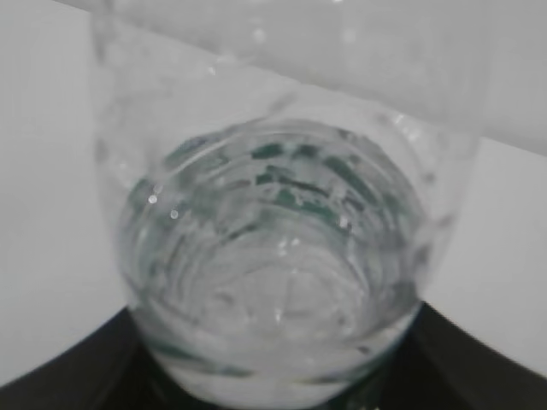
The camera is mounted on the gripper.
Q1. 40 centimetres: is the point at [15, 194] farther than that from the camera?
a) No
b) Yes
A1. a)

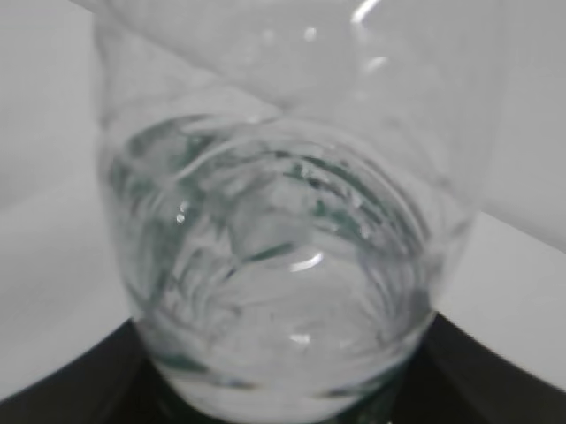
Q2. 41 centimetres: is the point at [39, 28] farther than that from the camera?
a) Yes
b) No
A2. a)

